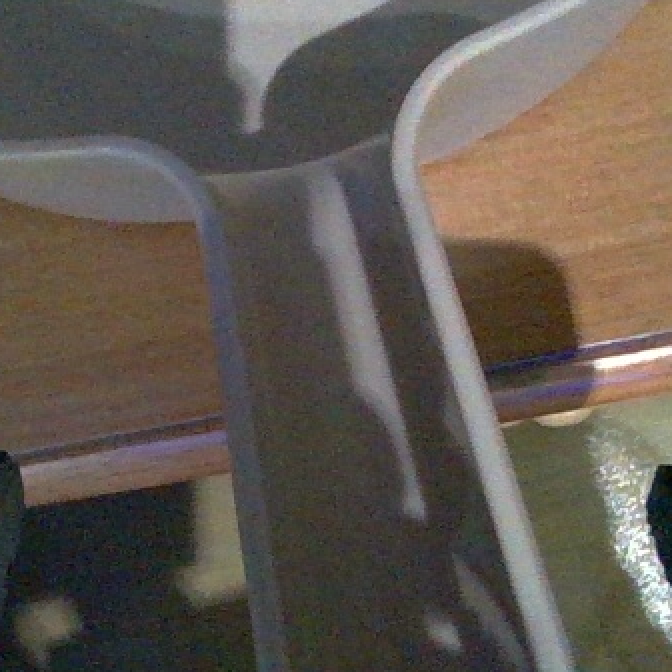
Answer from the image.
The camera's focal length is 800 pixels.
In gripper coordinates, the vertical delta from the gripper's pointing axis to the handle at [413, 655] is 0.005 m down.
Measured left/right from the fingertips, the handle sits 0.008 m to the right.
